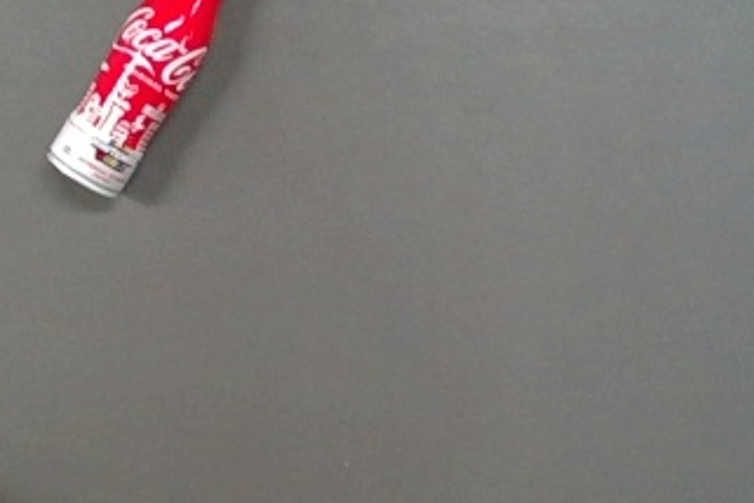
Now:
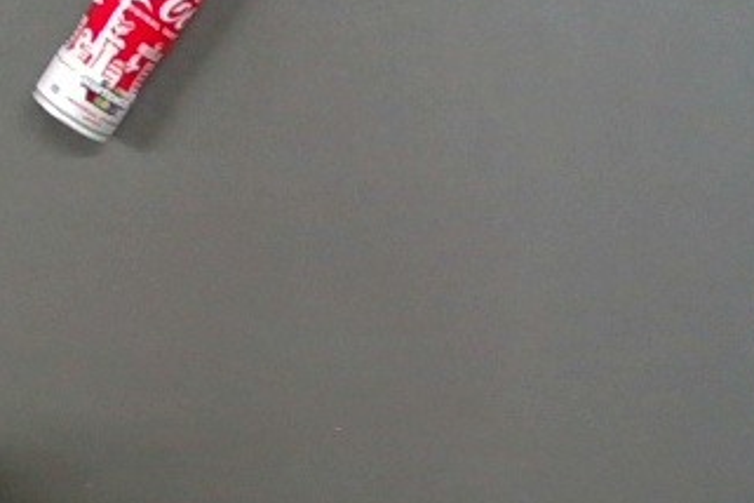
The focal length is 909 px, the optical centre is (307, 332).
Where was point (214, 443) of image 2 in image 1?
[227, 482]
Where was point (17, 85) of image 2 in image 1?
[33, 149]
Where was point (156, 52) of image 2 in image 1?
[159, 113]
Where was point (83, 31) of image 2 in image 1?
[92, 96]
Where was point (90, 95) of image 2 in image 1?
[99, 154]
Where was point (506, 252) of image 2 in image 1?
[499, 287]
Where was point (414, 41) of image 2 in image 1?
[401, 92]
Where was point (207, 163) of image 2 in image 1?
[212, 214]
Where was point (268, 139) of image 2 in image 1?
[268, 190]
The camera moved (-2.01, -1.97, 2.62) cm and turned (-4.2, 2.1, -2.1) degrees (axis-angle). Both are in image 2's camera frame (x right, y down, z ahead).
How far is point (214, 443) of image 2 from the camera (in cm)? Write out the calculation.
Same point in image 1: (227, 482)
Lens distortion: small
Without the rotation = (227, 482) rotated by (4.2, -2.1, 2.1) degrees = (190, 411)
Shift in y = 411 - 443 = -32 px
Pixels from centre = 411 - 332 = 79 px
Depth = (focal length × move down - pixels from centre × move ahead) / shift = (909 × (-1.97) - 79 × 2.62) / (-32) = (-1790.73 - 206.98) / (-32) = -1997.71 / (-32) = 62.4 cm
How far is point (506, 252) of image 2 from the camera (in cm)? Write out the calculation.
Same point in image 1: (499, 287)
Lens distortion: small
Without the rotation = (499, 287) rotated by (4.2, -2.1, 2.1) degrees = (468, 227)
Shift in x = 468 - 506 = -38 px
Pixels from centre = 468 - 307 = 161 px
Depth = (focal length × move right - pixels from centre × move ahead) / shift = (909 × (-2.01) - 161 × 2.62) / (-38) = (-1827.09 - 421.82) / (-38) = -2248.91 / (-38) = 59.2 cm
